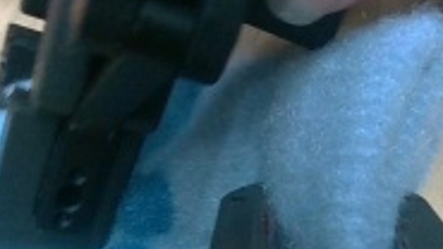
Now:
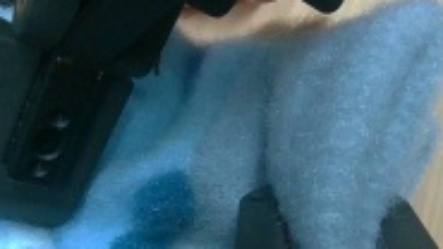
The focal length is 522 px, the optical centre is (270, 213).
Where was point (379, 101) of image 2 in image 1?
moved
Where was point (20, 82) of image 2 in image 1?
moved
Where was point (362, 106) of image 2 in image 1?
moved
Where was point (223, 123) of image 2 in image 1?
moved
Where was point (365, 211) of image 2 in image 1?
moved
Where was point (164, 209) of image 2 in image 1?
moved
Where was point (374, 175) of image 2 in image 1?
moved
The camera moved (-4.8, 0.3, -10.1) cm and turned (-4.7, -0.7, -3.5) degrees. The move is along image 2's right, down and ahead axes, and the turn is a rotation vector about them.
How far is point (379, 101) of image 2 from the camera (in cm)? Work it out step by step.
In image 1: it moved, so can't triangulate
Estimated depth ≈ 8.7 cm
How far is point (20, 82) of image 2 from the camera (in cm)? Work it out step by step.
In image 1: it moved, so can't triangulate
Estimated depth ≈ 8.6 cm
